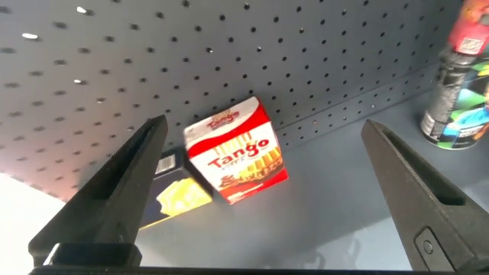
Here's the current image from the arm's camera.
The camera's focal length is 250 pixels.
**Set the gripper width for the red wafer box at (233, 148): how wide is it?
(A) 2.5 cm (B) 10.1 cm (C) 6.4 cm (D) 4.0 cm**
B

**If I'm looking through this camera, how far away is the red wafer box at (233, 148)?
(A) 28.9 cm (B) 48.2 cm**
A

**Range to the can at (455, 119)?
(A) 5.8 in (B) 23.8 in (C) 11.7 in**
C

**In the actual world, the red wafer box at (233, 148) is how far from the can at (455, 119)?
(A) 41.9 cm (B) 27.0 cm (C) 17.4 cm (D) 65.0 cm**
B

